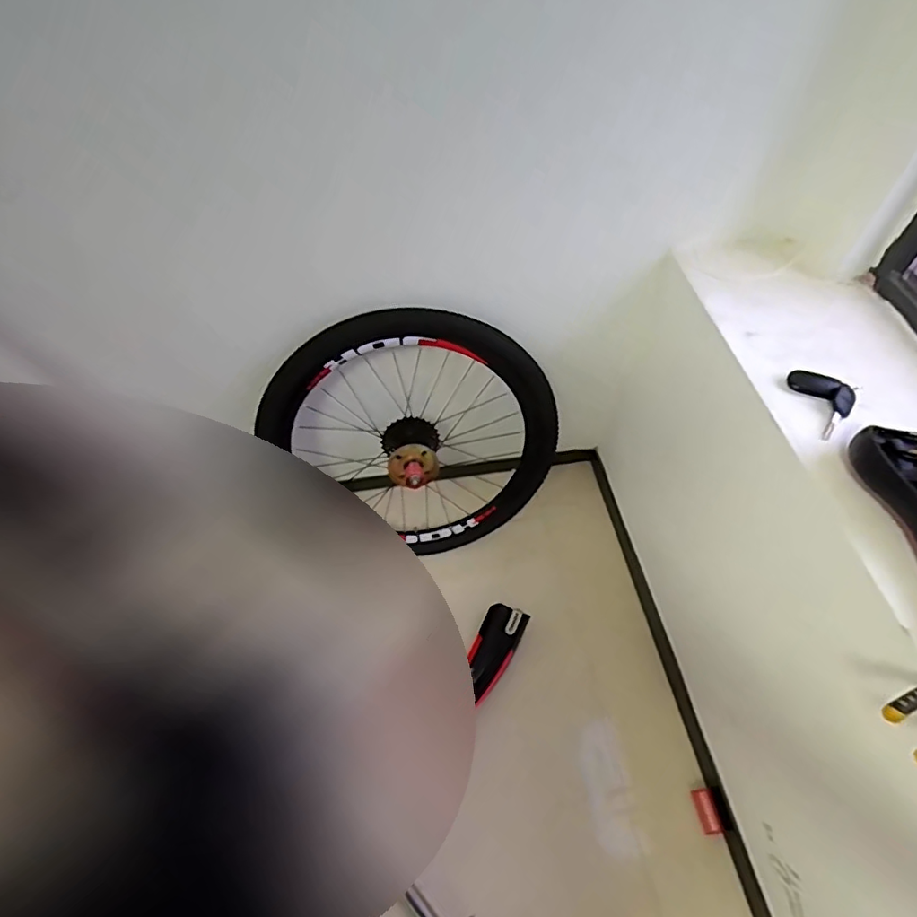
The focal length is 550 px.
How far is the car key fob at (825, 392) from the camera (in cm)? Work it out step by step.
Edges: (789, 373), (830, 437)
True size ≈ 9.1 cm
Size in pixels = √((830 − 789)² + (437 − 373)²) = 76 px
Depth = focal length × true size / size in pixels = 550 × 9.1 / 76 = 65.9 cm
